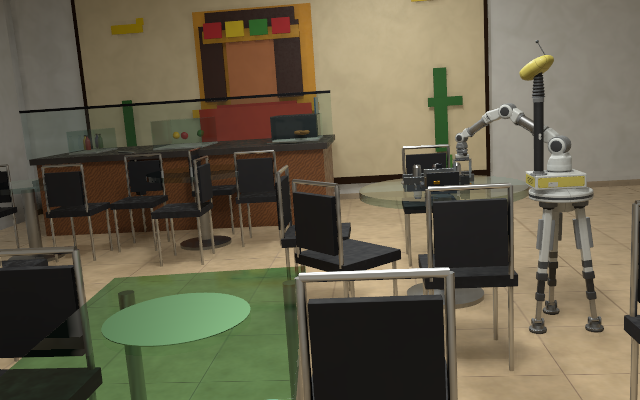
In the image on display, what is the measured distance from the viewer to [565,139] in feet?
10.815

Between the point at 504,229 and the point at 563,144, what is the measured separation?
815mm

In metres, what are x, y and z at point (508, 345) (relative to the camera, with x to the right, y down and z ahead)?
(1.025, 0.791, 3.239)

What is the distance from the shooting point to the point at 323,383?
1547 mm

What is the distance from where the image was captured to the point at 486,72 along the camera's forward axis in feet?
25.575

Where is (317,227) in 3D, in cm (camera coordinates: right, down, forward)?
(-1.4, 15.1, 327.0)

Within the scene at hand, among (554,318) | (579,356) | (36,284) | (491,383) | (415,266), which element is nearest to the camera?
(36,284)

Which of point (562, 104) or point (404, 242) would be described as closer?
point (404, 242)

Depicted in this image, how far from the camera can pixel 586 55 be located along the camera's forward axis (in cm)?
770.5

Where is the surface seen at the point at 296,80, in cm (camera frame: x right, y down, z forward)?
(-31.4, -159.8, 796.5)

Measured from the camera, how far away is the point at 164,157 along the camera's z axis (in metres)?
6.722

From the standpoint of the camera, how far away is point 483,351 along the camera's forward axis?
3185mm

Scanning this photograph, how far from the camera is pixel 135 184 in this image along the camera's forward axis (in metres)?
6.284

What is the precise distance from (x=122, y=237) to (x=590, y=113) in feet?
19.967

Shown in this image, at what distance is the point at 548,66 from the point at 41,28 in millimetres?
7389

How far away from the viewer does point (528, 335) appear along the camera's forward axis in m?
3.352

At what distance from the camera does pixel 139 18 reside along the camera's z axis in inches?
316.75

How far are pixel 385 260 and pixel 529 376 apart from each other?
95.7 centimetres

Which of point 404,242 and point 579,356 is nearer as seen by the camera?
point 579,356

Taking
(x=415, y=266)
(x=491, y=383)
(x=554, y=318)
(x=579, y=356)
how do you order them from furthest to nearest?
(x=415, y=266) → (x=554, y=318) → (x=579, y=356) → (x=491, y=383)

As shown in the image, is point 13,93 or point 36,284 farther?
point 13,93

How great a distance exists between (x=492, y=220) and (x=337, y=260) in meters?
0.904

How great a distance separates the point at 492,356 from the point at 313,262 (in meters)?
1.081
